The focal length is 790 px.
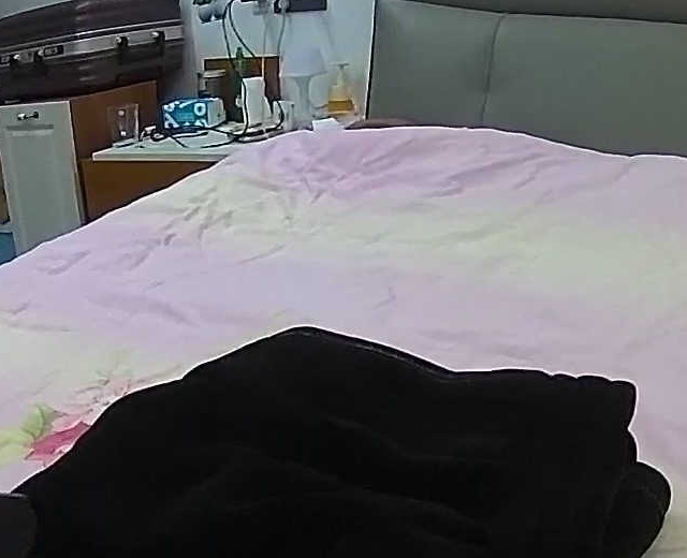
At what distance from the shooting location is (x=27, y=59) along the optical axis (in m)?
2.132

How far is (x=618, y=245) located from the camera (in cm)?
87.5

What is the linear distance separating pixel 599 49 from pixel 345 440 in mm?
1219

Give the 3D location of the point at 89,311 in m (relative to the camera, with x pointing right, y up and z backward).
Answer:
(-0.265, -0.028, -0.807)

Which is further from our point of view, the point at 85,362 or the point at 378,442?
the point at 85,362

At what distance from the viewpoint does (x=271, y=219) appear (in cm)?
105.9

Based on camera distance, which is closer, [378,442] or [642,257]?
[378,442]

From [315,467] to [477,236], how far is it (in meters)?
0.575

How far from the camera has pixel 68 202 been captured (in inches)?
83.42

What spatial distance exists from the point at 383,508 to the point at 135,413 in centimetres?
17.7

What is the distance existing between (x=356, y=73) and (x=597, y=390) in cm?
165.8

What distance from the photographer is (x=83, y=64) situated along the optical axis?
2.023m

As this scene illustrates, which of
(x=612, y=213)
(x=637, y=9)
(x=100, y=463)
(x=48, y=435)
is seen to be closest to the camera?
(x=100, y=463)

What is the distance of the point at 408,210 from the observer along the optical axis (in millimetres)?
1034

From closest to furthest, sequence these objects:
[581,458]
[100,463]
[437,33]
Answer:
[581,458], [100,463], [437,33]

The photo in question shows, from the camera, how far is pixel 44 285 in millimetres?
876

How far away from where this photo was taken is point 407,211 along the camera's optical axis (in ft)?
3.392

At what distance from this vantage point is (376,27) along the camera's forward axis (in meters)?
1.766

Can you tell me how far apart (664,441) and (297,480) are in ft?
0.910

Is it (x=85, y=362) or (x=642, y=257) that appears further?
(x=642, y=257)

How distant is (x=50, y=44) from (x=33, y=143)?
28.1 centimetres

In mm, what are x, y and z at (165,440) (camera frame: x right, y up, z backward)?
(-101, -87, -435)

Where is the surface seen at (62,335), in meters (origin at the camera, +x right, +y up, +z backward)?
(-0.276, -0.048, -0.751)
